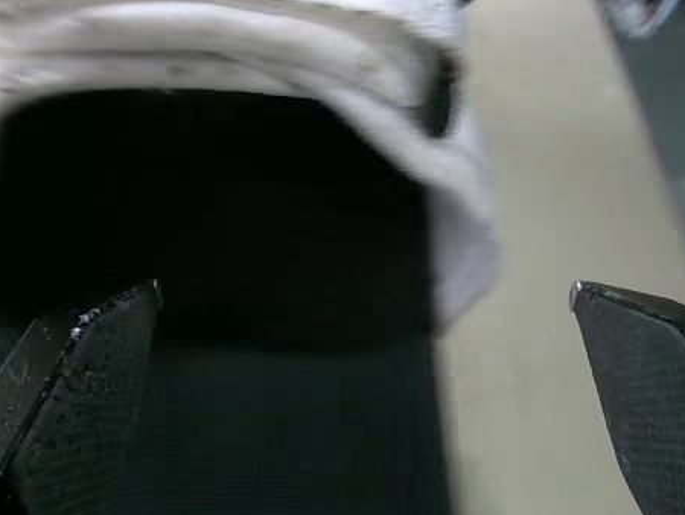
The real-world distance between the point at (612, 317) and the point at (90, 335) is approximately 7.3 cm.
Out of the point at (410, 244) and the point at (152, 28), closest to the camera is the point at (152, 28).
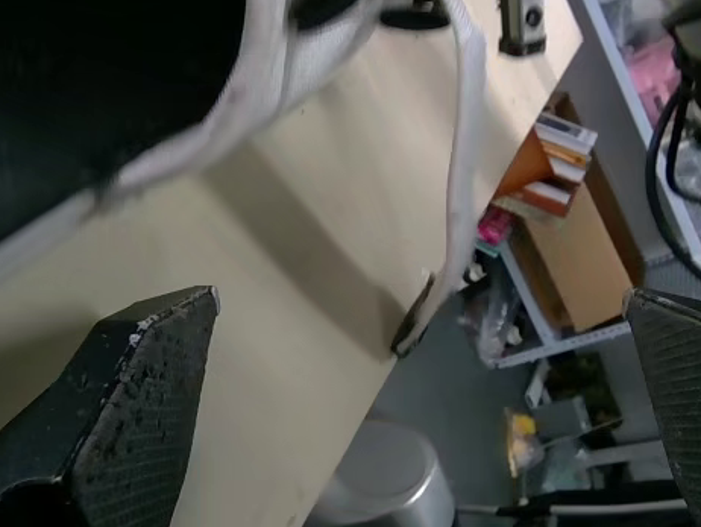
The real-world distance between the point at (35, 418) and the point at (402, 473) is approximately 31.6 cm.
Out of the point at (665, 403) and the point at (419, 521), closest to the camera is the point at (665, 403).
